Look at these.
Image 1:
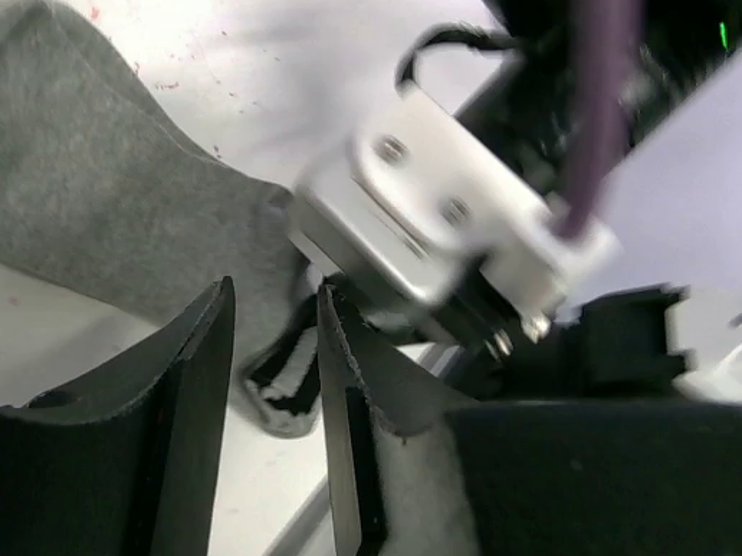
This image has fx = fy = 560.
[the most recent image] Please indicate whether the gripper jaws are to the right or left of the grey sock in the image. right
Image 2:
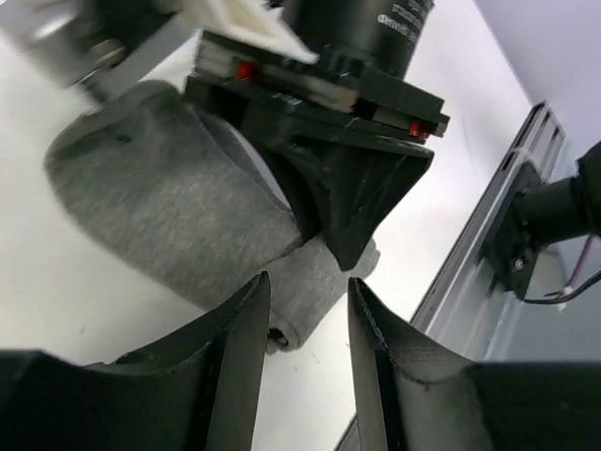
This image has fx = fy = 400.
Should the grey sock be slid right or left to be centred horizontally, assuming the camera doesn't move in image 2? right
